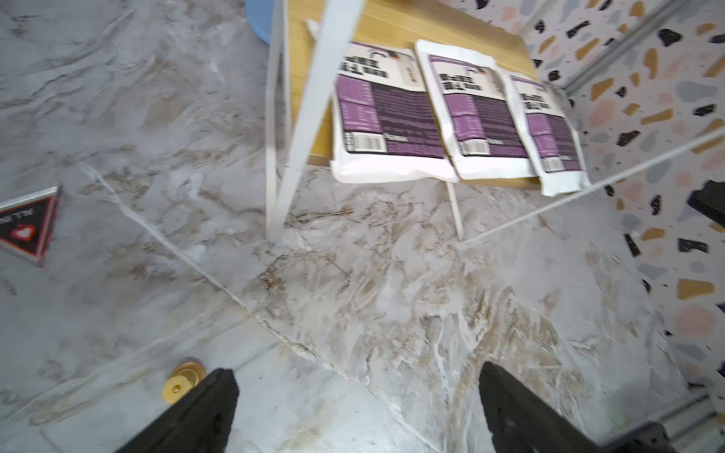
What's the z-distance of the spot at pixel (340, 274) from the camera?
A) 48 cm B) 13 cm C) 31 cm D) 20 cm

C

Give the depth of the spot at pixel (113, 201) relative to the camera.
A) 16 cm B) 25 cm

B

I'm wondering how far the spot at pixel (171, 355) is from the spot at pixel (99, 339).
A) 6 cm B) 11 cm

A

Find the depth of the spot at pixel (206, 417).
A) 8 cm B) 4 cm

A

